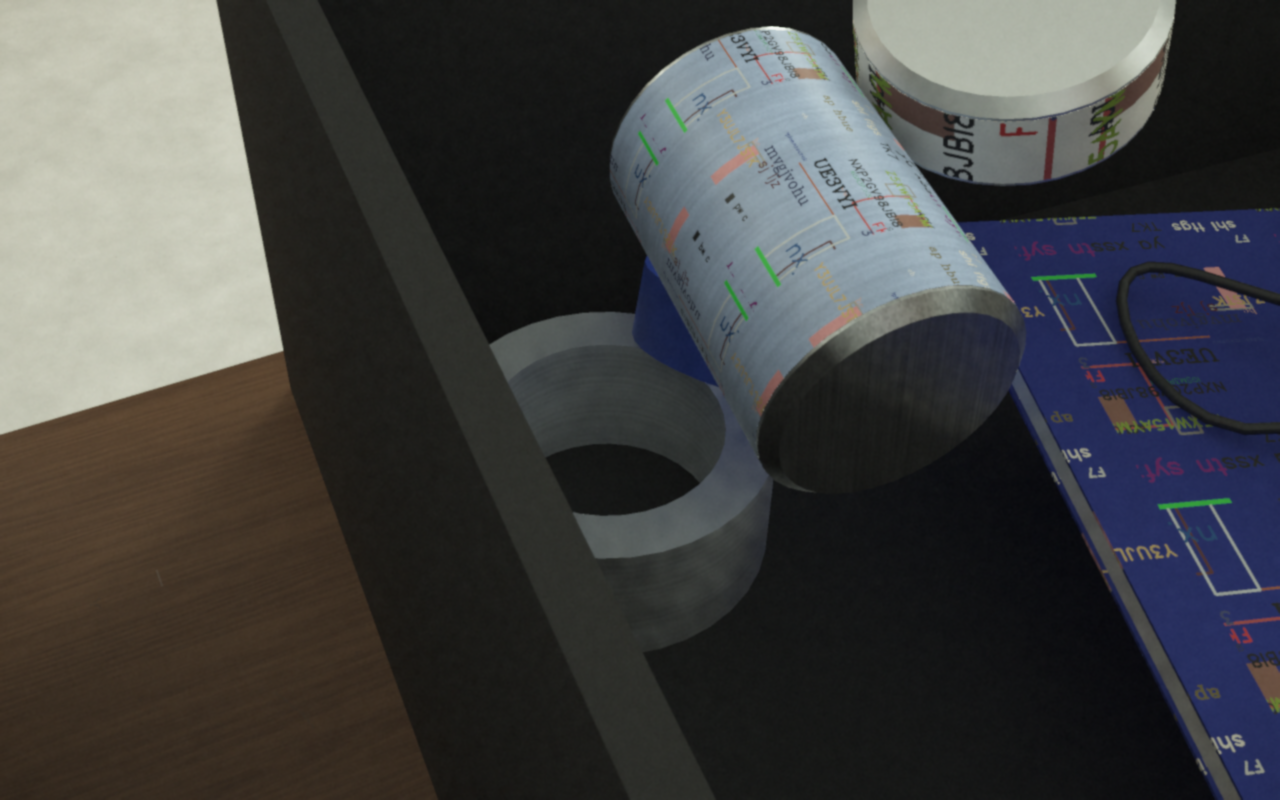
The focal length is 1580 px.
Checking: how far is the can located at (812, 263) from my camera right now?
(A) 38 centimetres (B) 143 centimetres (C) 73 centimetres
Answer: A
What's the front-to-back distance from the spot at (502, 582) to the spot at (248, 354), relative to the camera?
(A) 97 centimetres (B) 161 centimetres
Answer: B
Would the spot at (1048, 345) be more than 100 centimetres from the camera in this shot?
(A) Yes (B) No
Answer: B
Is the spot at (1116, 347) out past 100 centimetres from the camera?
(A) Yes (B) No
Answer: B
